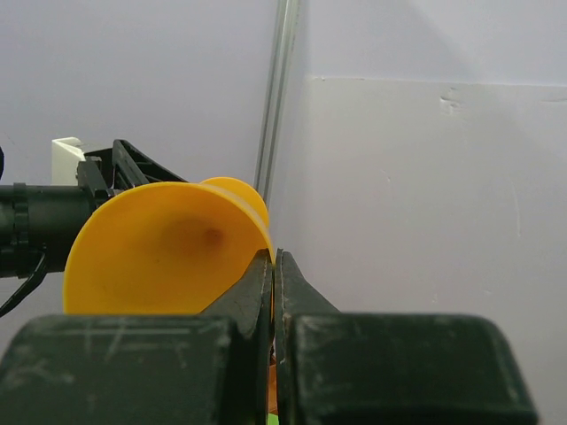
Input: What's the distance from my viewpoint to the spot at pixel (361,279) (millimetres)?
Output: 587 millimetres
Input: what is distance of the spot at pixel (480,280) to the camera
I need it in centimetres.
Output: 44.0 centimetres
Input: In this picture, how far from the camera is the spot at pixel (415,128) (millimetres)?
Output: 502 millimetres
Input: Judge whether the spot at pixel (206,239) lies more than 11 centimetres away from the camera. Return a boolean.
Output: true
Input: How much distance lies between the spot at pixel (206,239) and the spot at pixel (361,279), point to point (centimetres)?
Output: 45.5 centimetres
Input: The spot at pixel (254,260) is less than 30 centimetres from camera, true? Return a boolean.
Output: true
